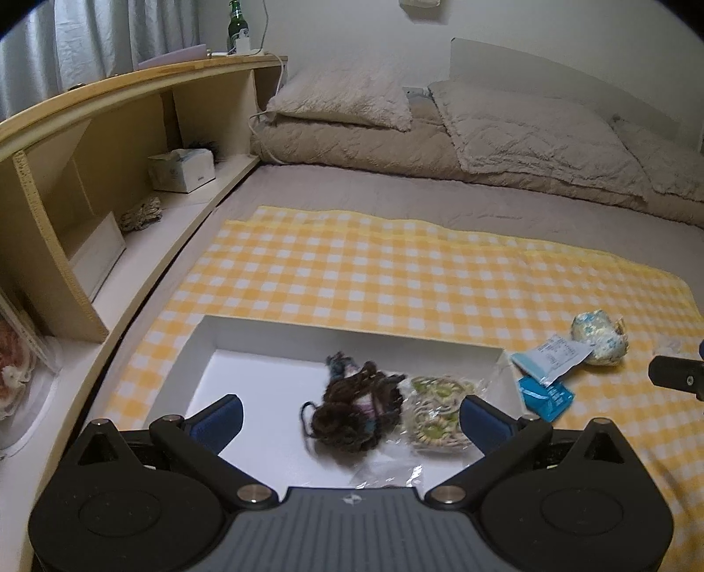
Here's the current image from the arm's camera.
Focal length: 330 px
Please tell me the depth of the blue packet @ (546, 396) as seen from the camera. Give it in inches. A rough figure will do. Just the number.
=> 12
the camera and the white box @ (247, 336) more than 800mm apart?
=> No
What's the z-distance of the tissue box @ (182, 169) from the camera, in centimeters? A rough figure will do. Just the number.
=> 57
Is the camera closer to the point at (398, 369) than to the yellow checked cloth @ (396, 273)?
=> Yes
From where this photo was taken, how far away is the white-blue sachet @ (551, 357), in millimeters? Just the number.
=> 328
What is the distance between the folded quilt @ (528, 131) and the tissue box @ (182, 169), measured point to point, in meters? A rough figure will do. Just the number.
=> 0.89
